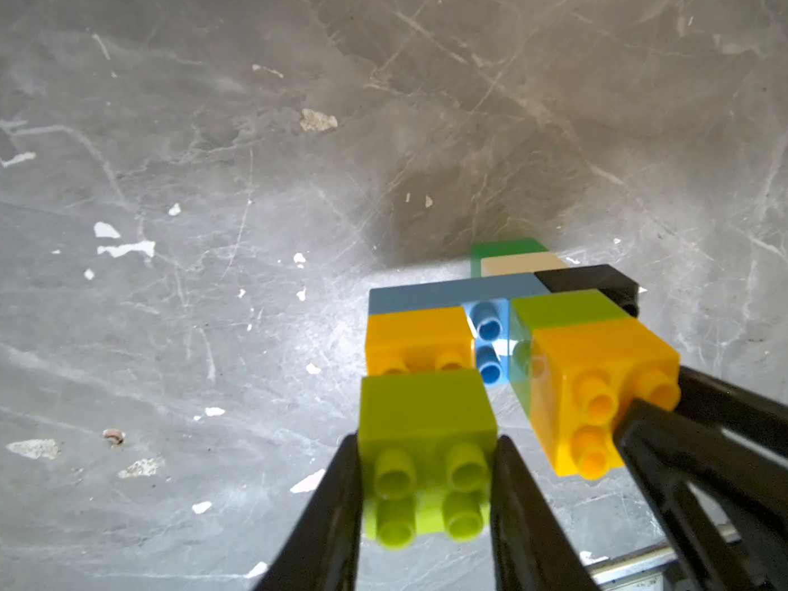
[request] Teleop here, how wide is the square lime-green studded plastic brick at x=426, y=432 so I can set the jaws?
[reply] 2.9 centimetres
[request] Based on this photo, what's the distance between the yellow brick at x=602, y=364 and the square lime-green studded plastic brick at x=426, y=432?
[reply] 4.5 centimetres
